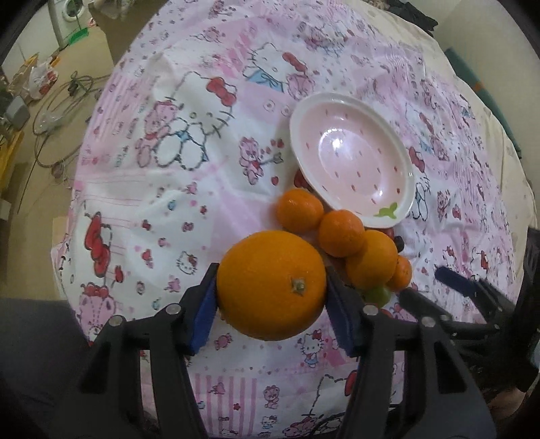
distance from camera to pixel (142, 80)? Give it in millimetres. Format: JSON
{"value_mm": 201}
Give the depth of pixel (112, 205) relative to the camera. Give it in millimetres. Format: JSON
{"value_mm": 153}
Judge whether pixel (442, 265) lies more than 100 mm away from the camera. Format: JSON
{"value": true}
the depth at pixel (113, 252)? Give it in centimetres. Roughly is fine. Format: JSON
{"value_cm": 14}
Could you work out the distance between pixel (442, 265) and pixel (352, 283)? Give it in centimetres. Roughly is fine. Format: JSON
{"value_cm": 20}
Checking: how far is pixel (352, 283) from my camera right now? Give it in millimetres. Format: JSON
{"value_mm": 184}
